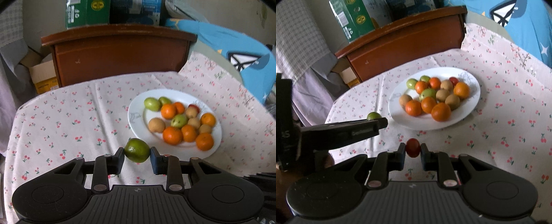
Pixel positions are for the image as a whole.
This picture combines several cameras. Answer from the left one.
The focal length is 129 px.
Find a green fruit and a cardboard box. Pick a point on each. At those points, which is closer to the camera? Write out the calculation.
Green fruit: at (136, 152), depth ~ 13.7 cm
Cardboard box: at (44, 77), depth ~ 37.9 cm
Comparison: 13.7 < 37.9
Closer: green fruit
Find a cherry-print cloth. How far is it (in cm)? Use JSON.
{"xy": [65, 120], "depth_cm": 23.9}
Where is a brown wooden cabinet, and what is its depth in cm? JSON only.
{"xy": [120, 57], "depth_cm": 34.3}
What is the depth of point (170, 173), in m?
0.075
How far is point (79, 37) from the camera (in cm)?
24.9
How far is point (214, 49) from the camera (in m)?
0.310
